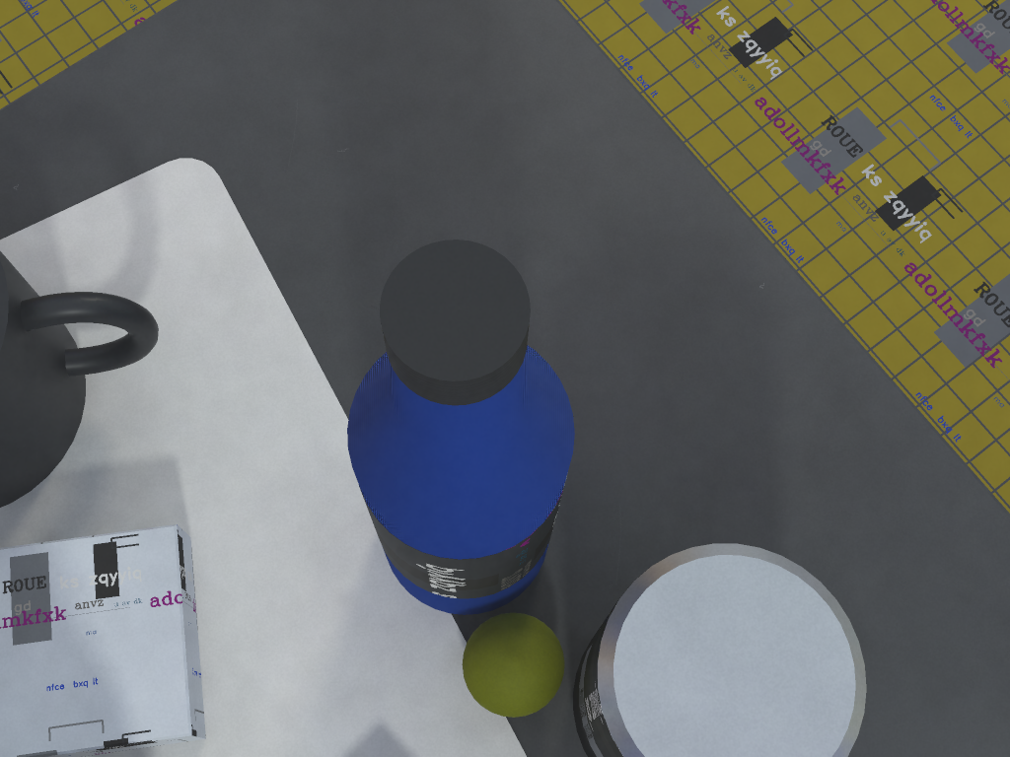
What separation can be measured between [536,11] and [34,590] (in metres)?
0.296

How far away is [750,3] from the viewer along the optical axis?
1592mm

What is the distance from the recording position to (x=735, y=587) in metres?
0.377

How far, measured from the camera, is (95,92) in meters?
0.542

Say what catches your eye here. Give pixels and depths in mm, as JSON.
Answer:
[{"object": "mug", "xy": [53, 372], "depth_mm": 466}, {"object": "bottle", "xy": [461, 431], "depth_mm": 302}]

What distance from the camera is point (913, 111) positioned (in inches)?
61.18

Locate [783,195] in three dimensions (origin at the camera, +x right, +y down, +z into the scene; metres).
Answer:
(0.310, -0.204, 1.520)

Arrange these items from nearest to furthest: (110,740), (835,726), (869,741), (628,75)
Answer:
(835,726) < (110,740) < (869,741) < (628,75)

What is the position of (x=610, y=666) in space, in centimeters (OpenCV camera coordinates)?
(2.9, 7.9, 37.1)

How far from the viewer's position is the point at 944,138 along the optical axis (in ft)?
5.067

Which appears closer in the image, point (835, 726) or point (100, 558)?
point (835, 726)

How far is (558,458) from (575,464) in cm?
15.2

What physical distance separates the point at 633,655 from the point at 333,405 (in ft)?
0.584

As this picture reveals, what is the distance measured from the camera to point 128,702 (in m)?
0.447

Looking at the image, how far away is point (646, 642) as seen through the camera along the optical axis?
0.372 metres

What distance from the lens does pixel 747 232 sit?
1.736 feet

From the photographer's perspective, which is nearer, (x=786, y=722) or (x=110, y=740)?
(x=786, y=722)

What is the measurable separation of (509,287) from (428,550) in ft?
0.384
